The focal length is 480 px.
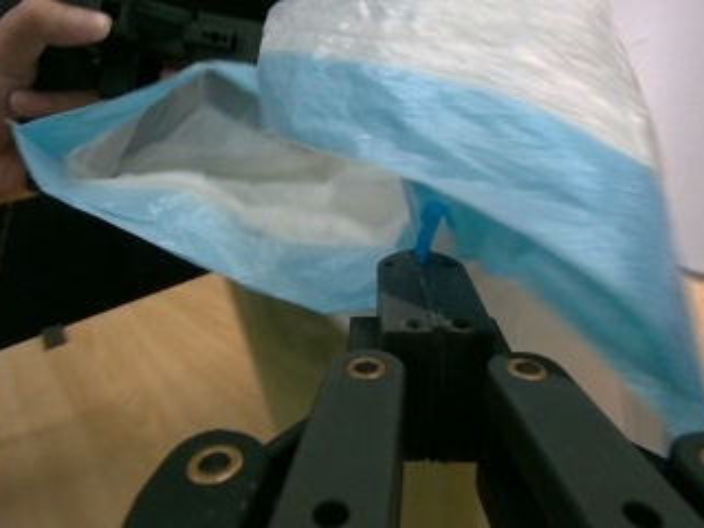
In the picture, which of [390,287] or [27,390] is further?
[27,390]

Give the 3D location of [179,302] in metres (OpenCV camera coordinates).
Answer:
(-0.197, 0.044, 0.557)

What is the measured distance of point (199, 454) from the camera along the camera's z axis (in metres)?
0.06

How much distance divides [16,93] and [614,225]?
0.868 feet

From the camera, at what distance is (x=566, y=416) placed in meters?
0.06

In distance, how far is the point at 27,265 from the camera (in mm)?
1097

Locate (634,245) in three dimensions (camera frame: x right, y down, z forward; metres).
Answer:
(0.056, -0.004, 0.091)

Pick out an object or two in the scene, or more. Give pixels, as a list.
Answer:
- bag (480, 108)

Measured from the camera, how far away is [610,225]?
92 mm

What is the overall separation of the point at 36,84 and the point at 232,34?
100 mm

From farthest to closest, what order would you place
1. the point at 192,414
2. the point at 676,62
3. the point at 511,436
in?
the point at 676,62
the point at 192,414
the point at 511,436

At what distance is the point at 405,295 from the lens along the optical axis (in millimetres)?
92

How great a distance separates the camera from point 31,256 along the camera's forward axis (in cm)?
109.9

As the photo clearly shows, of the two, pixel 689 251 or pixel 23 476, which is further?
pixel 689 251

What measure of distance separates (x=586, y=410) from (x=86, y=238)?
51.36 inches

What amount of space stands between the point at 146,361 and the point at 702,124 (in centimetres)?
173.5

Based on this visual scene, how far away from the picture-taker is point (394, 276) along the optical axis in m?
0.10

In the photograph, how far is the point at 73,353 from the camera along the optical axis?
18.86 inches
